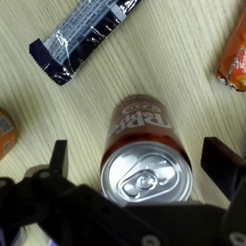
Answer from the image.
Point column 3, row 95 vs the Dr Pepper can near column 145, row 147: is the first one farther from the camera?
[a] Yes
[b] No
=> [a] Yes
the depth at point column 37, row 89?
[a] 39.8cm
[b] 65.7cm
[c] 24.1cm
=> [c] 24.1cm
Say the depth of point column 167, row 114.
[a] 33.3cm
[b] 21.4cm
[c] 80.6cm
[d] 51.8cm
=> [b] 21.4cm
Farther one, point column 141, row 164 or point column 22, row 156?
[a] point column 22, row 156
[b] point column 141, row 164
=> [a] point column 22, row 156
